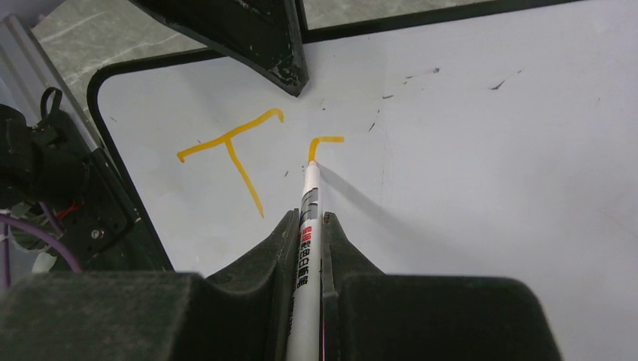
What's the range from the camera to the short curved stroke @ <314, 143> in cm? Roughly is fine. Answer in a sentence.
The z-distance from the camera to the short curved stroke @ <314, 143> is 18 cm.
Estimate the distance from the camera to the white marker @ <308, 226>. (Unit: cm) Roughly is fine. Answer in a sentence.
From the lens, the white marker @ <308, 226> is about 13 cm away.
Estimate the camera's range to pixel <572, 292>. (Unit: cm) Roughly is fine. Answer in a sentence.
Relative to the camera, pixel <572, 292> sits at a depth of 22 cm.
